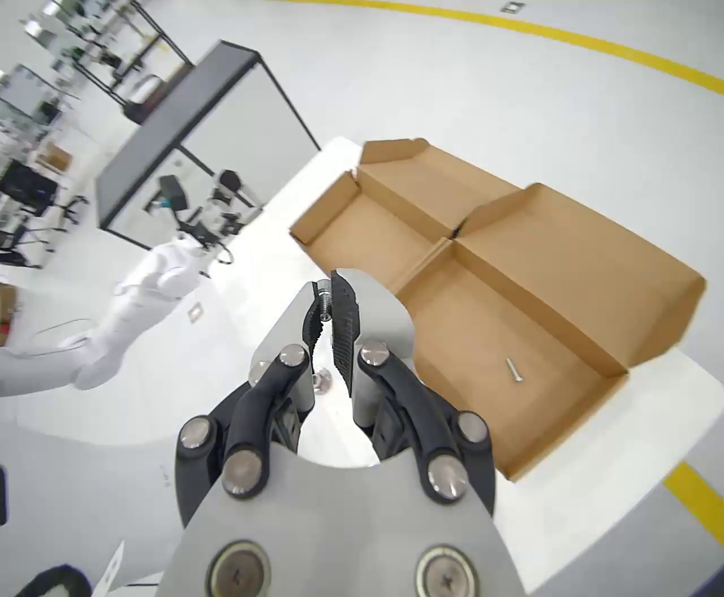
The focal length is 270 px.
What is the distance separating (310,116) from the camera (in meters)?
2.134

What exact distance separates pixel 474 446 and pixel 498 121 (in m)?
1.789

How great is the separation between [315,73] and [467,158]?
69.33 inches

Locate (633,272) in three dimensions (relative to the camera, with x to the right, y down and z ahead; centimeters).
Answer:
(50.0, -3.0, 42.7)

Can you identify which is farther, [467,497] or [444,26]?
[444,26]

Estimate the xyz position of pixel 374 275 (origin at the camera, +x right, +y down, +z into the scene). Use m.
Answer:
(0.060, -0.032, 0.605)

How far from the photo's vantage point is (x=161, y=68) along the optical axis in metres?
3.204

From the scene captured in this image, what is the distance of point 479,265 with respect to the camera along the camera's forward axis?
47.3cm

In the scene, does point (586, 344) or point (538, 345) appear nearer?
point (586, 344)

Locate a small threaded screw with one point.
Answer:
(324, 304)

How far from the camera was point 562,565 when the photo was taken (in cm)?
32.4

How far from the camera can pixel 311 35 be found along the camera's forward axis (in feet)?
8.461

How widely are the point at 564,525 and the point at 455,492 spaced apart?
0.497m

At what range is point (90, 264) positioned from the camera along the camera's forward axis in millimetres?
2676

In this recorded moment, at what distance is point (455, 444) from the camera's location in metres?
0.064

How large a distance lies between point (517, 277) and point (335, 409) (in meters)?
0.412

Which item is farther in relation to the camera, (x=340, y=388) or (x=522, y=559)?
(x=340, y=388)

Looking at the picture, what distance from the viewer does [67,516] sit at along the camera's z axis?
308 mm
